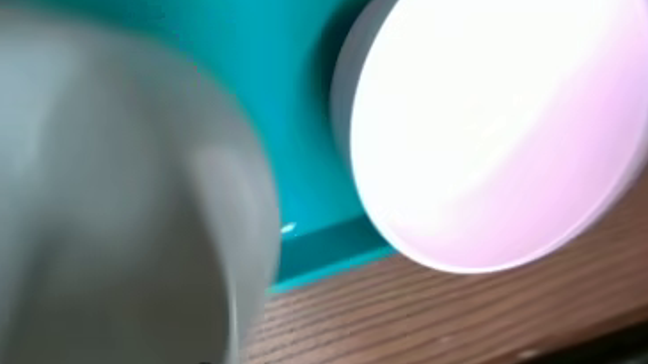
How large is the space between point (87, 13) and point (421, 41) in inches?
4.45

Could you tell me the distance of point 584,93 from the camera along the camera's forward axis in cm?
22.5

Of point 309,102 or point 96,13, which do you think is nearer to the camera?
point 96,13

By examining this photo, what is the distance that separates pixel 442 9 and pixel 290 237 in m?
0.100

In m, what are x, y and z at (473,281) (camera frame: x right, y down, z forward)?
(0.066, 0.045, 0.274)

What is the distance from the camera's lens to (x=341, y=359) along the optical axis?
26.7cm

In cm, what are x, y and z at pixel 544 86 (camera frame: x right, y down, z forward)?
(8.2, -3.6, 23.2)

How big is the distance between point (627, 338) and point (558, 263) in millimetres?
71

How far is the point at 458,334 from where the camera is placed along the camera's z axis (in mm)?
284

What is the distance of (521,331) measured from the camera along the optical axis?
0.296 meters

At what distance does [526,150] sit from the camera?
237mm

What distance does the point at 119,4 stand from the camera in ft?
0.589

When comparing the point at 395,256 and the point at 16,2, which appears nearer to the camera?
the point at 16,2

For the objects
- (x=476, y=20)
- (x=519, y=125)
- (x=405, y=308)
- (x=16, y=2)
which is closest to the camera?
(x=16, y=2)

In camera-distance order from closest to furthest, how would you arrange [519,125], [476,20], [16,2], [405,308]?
[16,2]
[476,20]
[519,125]
[405,308]

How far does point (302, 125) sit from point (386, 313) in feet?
0.328

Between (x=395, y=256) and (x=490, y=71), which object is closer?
(x=490, y=71)

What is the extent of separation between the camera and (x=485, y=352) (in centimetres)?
29.4

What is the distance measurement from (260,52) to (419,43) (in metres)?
0.055

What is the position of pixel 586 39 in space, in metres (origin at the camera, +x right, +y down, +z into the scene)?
(0.090, -0.050, 0.216)

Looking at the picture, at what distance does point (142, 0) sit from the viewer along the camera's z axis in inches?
7.16

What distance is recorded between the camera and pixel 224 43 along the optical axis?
0.196 meters

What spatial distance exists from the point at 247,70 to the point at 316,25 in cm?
2.9
